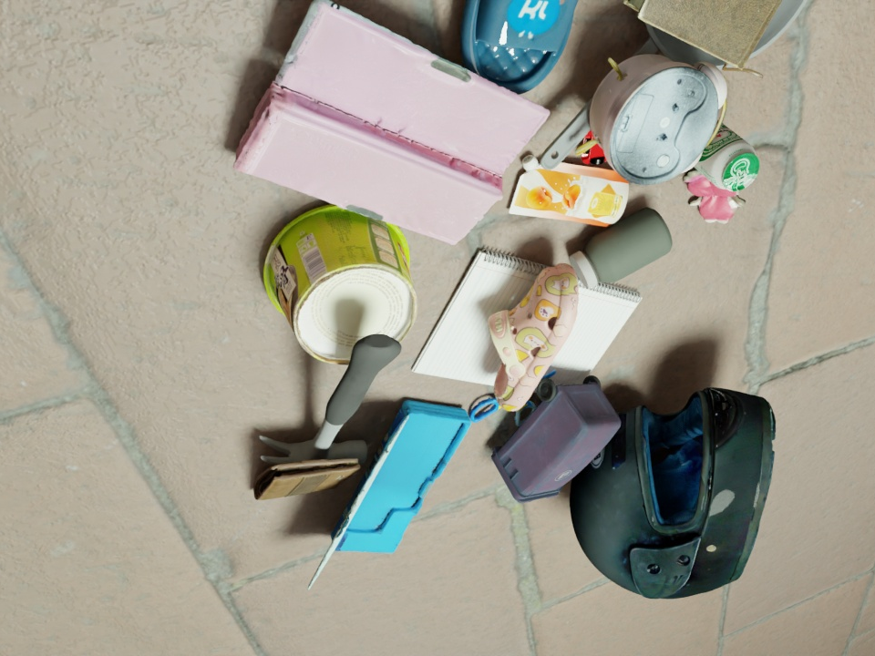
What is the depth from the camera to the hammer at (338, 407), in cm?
86.5
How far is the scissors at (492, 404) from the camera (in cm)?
106.4
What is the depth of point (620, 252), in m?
0.917
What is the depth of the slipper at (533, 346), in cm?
94.0
